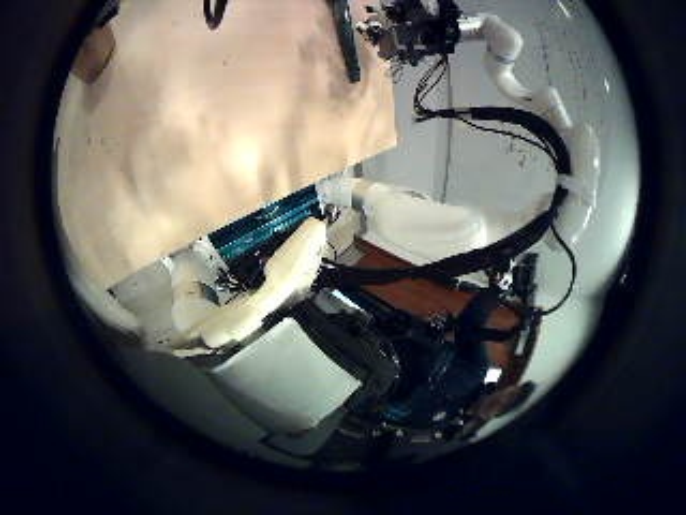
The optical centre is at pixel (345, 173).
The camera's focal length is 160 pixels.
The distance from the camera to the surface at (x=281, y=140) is 13.6 inches.
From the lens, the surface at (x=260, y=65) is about 10.6 inches away.
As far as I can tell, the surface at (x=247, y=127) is 11.2 inches from the camera.
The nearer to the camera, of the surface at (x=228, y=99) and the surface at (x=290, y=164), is the surface at (x=228, y=99).
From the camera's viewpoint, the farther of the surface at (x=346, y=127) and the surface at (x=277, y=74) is the surface at (x=346, y=127).
